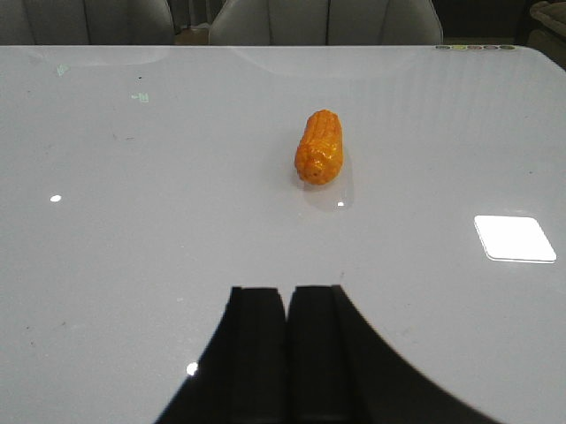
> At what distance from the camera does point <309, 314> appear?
3.9 inches
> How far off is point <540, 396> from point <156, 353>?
9.2 inches
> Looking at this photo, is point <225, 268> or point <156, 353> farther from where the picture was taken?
Point <225, 268>
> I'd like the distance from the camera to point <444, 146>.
19.7 inches
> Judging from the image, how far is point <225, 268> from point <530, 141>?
15.2 inches
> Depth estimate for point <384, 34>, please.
36.4 inches
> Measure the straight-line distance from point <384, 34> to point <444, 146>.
20.2 inches
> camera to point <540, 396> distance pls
10.0 inches
